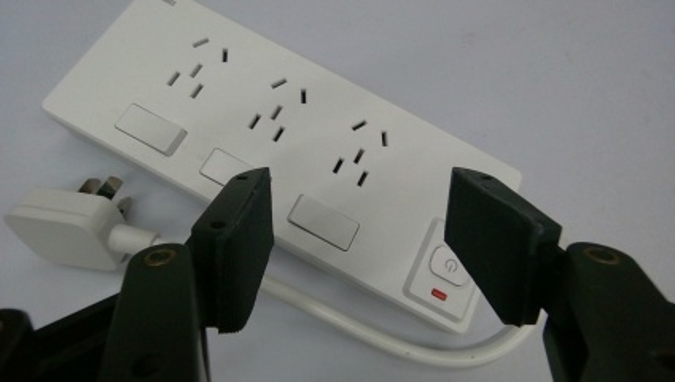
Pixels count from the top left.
> camera to the point at (403, 354) distance pls
~15.6 centimetres
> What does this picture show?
It shows a white power strip and its plug on a pale surface, seen between two dark gripper jaws.
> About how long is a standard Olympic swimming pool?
A standard Olympic swimming pool is 50 metres long.
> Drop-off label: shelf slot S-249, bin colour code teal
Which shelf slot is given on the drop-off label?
The shelf slot is S-249.
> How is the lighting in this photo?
Soft and rather dim
> Estimate the camera's range to the point at (430, 46).
~21.7 centimetres
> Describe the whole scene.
A white power strip with three socket groups lies at an angle on a plain pale surface, with its thick white cable curving round to a plug on the left. Each socket group has a rectangular switch beside it, and a power button with a small red indicator sits near one end. The dark jaws of a gripper reach in from the bottom of the view.
> Check: the power strip @ (273, 144) nearer than 20 centimetres to camera? Reply YES or NO.
YES
